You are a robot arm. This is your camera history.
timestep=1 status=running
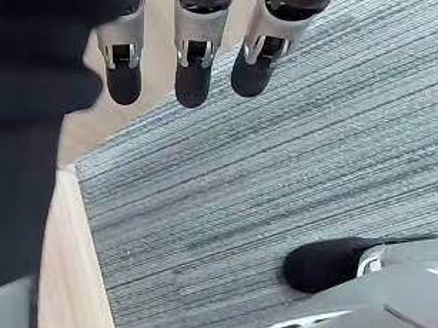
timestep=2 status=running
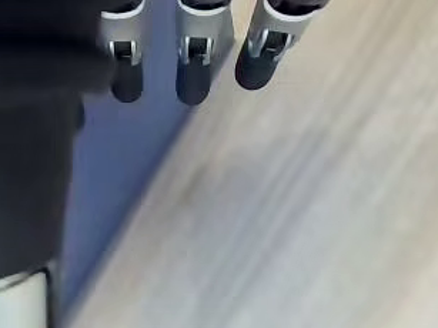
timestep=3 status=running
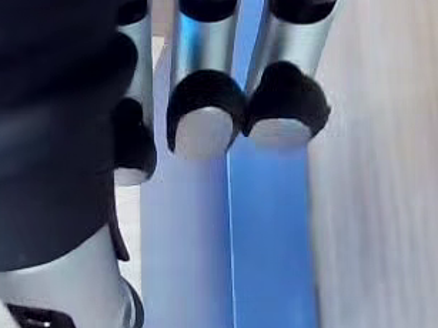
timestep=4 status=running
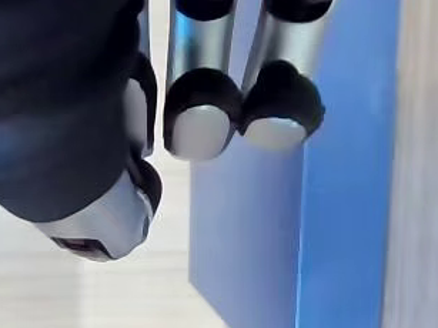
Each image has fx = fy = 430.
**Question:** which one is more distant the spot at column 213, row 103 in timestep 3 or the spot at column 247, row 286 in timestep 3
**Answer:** the spot at column 247, row 286 in timestep 3

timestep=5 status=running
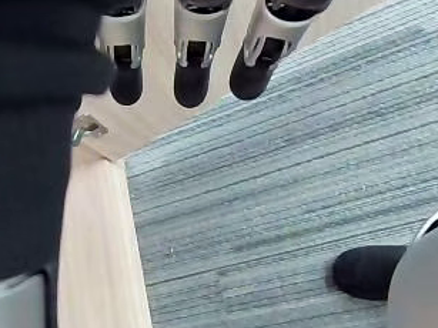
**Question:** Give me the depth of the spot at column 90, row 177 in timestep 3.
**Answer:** 63 mm

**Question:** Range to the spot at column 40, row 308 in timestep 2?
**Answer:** 62 mm

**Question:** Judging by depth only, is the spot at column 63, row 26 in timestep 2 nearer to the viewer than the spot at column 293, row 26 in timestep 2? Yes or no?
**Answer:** yes

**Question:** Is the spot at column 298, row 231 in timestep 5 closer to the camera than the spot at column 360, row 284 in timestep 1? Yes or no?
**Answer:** no

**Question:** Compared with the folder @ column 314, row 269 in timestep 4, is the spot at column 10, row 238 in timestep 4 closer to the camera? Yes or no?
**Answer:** no

